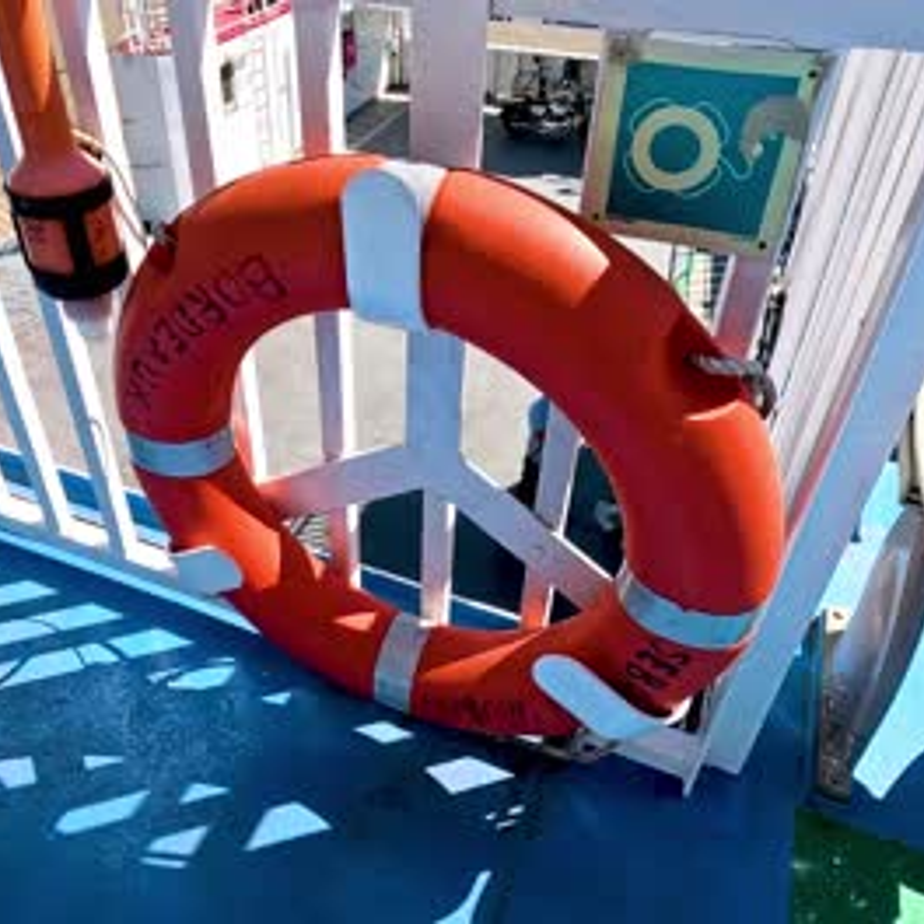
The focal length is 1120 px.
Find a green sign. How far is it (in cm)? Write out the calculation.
Position in the image: (698, 141)
Endpoints: (586, 176), (810, 106)
Span in pixels = √((810 - 586)² + (176 - 106)²) = 235 px
Actual span ≈ 21.9 cm
Depth = focal length · actual span / span in pixels = 1120 · 21.9 / 235 = 104.4 cm
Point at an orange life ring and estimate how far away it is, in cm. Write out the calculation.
Position in the image: (530, 330)
Endpoints: (138, 274), (768, 589)
Span in pixels = √((768 - 138)² + (589 - 274)²) = 704 px
Actual span ≈ 70.5 cm
Depth = focal length · actual span / span in pixels = 1120 · 70.5 / 704 = 112.2 cm
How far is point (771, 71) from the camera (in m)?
0.981
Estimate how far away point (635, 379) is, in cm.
102.8
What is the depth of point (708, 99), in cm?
101.9
